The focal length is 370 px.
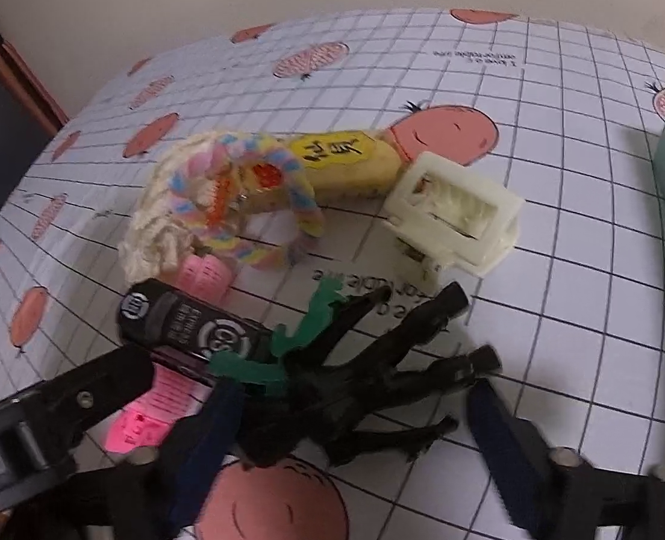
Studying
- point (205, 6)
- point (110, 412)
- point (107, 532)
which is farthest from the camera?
point (205, 6)

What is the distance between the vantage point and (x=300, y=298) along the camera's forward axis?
171mm

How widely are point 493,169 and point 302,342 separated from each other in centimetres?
13.2

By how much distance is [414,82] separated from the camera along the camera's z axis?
0.238 metres

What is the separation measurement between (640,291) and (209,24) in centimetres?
63.9

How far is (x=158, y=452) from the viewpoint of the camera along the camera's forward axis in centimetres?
7.1

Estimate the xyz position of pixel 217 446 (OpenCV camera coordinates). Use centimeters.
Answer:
(-3.1, 4.6, 8.6)

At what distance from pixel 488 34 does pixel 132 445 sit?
1.244 feet

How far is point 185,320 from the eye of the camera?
0.431 feet

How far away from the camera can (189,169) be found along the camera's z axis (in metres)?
0.152

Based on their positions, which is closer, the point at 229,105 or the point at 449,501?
the point at 449,501

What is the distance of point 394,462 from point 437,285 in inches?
2.94

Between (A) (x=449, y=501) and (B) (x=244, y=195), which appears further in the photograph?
(B) (x=244, y=195)

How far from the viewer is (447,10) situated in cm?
29.5

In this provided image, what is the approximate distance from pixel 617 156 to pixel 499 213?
111 mm

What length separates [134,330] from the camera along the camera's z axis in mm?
133

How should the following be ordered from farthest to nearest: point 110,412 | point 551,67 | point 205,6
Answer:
point 205,6 → point 551,67 → point 110,412

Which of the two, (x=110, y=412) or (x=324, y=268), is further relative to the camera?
(x=324, y=268)

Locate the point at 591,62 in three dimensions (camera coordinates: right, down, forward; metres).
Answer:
(0.200, -0.168, 0.205)

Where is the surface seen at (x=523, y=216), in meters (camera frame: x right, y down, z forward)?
(0.089, -0.026, 0.157)

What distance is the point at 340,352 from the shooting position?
0.151 metres

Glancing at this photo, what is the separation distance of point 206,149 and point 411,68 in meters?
0.182

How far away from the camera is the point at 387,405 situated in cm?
11.6
